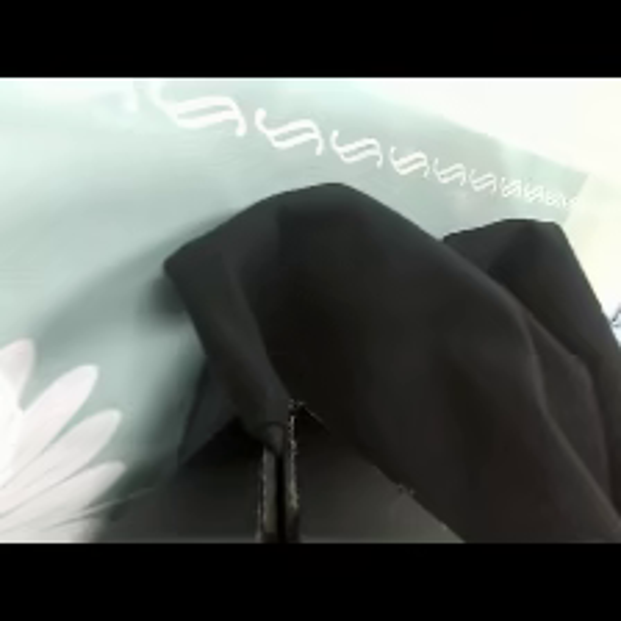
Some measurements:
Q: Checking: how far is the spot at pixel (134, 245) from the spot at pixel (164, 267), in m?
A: roughly 0.011 m
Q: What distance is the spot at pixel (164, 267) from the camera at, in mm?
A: 171 mm, roughly.
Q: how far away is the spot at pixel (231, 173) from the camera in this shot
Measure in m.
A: Approximately 0.179 m.
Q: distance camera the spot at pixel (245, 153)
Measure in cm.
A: Somewhere near 18.0 cm.
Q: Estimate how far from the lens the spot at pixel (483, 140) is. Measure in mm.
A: 287 mm.
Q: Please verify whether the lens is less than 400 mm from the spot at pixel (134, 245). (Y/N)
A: Y
